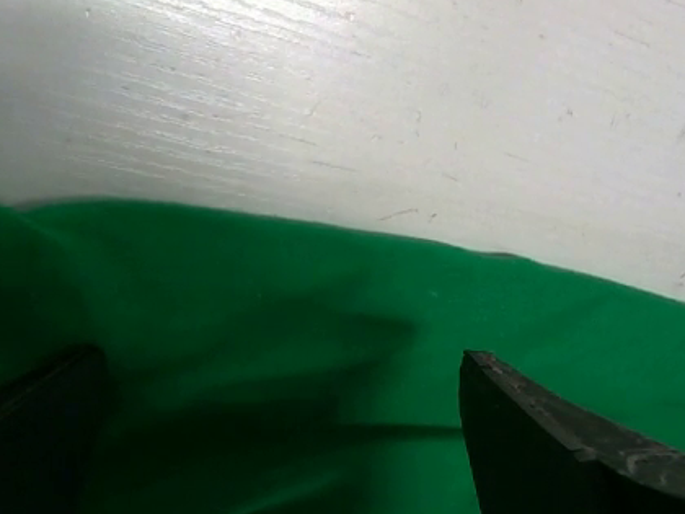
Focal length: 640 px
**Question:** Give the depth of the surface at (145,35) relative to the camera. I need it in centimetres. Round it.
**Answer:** Approx. 13 centimetres

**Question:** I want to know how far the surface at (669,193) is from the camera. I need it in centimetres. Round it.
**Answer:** Approx. 20 centimetres

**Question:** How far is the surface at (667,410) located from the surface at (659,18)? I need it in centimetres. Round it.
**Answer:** Approx. 13 centimetres

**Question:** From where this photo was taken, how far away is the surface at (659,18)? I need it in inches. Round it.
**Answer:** Approx. 7 inches

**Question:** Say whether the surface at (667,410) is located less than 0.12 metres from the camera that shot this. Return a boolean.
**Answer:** False

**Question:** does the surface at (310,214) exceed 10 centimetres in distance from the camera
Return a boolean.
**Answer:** True

